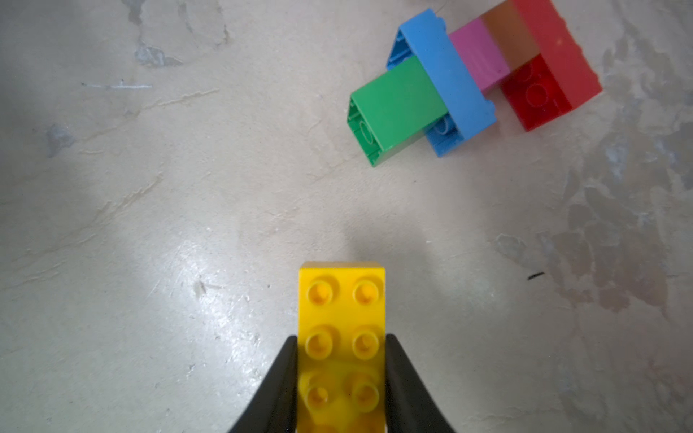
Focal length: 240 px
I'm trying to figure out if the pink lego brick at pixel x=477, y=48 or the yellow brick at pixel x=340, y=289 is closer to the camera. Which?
The yellow brick.
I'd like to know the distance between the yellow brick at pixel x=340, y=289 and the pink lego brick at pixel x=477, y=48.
0.131 m.
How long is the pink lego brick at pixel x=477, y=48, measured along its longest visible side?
0.032 m.
